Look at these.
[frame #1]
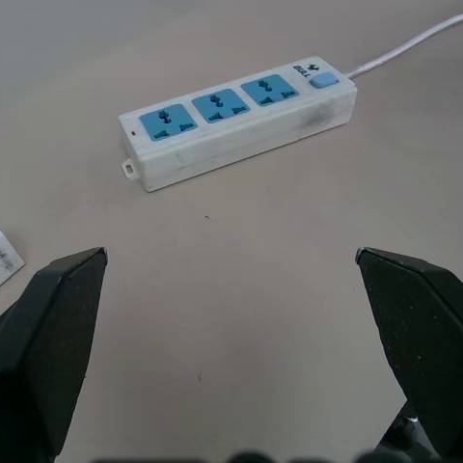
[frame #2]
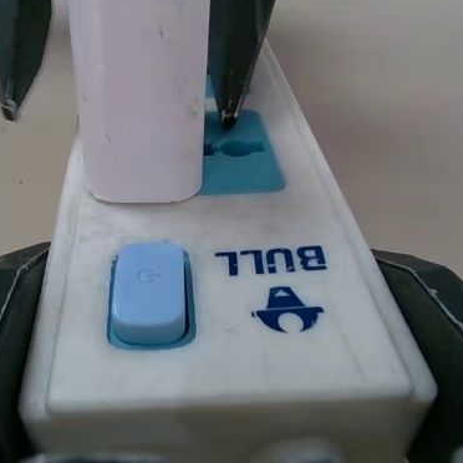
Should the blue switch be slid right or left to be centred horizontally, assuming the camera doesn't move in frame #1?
Left
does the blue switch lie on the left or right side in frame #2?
Left
